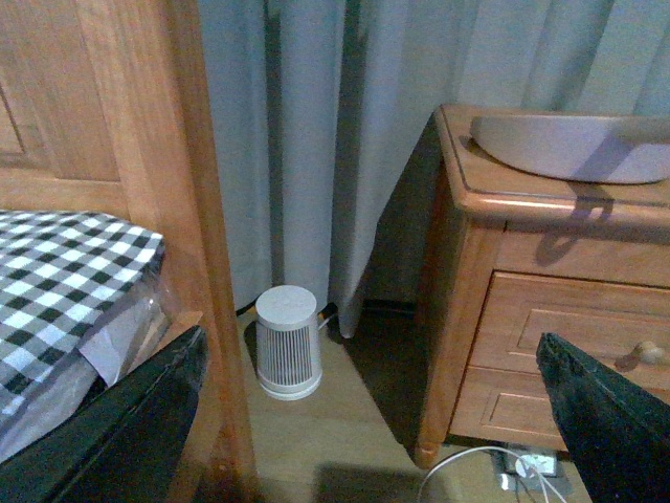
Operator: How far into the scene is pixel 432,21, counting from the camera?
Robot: Roughly 0.641 metres.
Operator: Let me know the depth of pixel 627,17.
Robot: Pixel 627,17 sits about 0.605 metres away.
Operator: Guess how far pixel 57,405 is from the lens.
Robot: That's 0.242 metres.
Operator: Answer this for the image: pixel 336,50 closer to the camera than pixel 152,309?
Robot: No
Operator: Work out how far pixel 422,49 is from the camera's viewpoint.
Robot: It's about 0.666 metres away.
